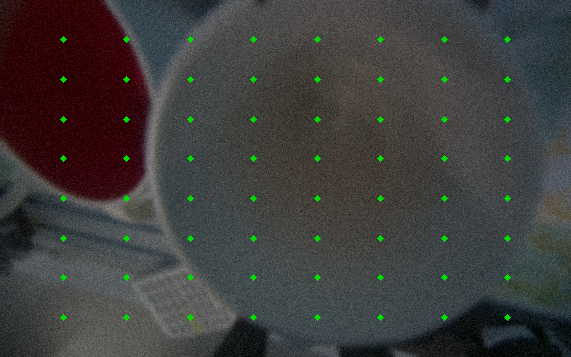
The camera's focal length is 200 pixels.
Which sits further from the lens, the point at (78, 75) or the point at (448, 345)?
The point at (448, 345).

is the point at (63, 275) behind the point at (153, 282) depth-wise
Yes.

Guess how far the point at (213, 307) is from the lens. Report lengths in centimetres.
19.3 cm.

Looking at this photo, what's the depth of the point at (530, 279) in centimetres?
15.8 cm.

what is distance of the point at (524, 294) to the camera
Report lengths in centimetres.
16.3 cm.

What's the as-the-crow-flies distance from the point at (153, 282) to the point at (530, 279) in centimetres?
33.0 cm.

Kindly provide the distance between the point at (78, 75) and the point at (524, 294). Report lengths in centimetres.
33.9 cm.

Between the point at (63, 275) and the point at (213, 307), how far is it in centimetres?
20.2 cm.

